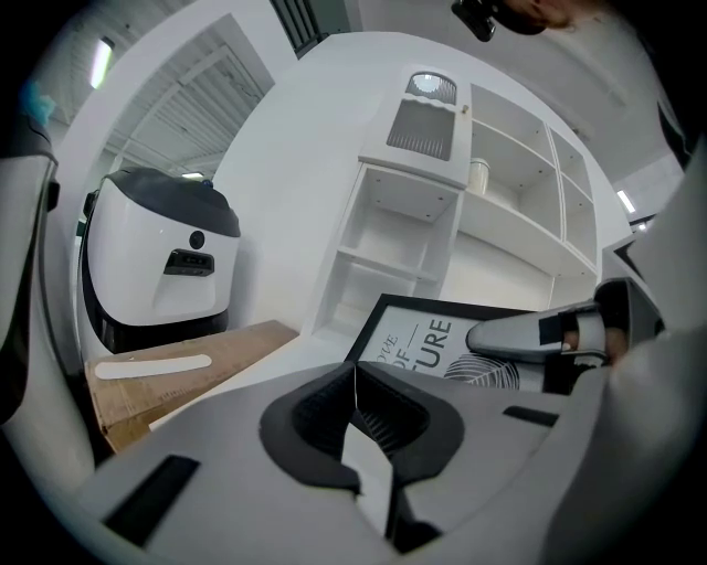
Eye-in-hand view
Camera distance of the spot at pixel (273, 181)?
29.9 inches
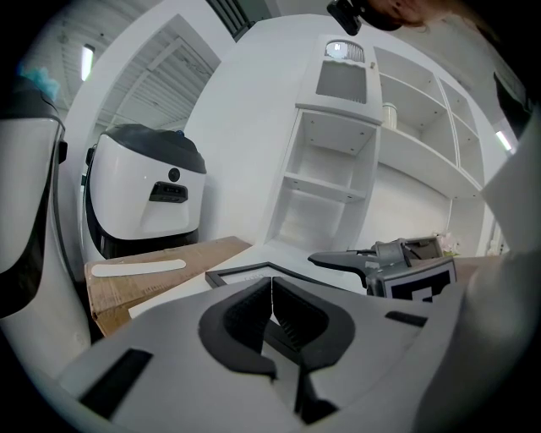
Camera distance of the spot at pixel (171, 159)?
14.9 inches
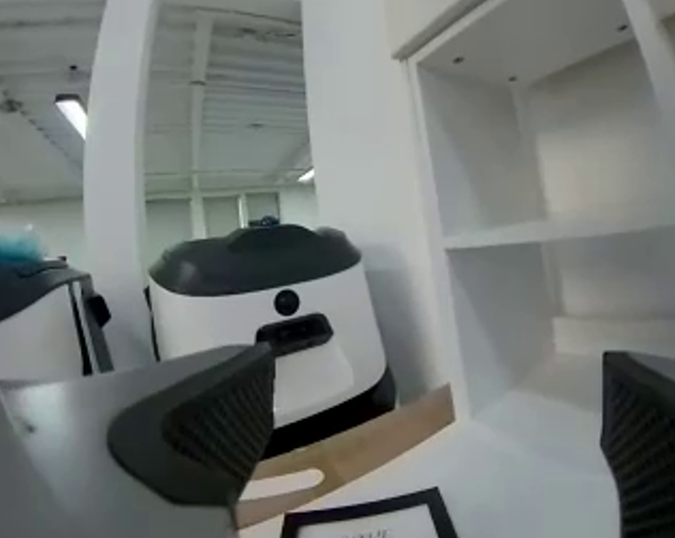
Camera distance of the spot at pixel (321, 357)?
28.8 inches
